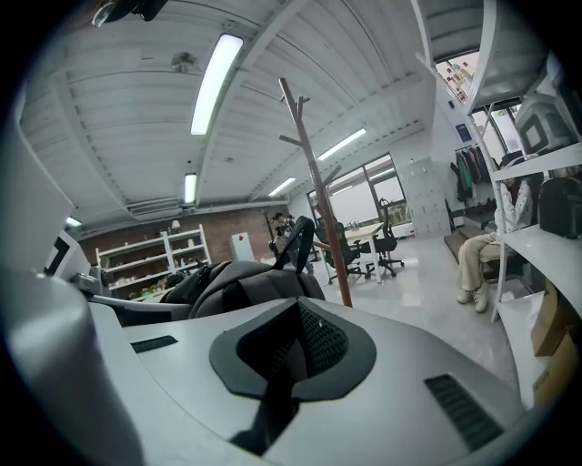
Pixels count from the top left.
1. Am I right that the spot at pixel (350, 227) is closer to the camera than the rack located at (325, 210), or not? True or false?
False
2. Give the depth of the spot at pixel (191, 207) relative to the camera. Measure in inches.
The camera is 133.1 in from the spot at pixel (191, 207).
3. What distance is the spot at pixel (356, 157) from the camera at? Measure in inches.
That's 146.3 in.
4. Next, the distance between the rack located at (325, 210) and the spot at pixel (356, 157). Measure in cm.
Straight line: 434.8 cm.
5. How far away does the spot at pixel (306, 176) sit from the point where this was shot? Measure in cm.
I'd say 446.8 cm.
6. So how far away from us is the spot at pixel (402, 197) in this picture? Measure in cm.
320.8 cm or so.
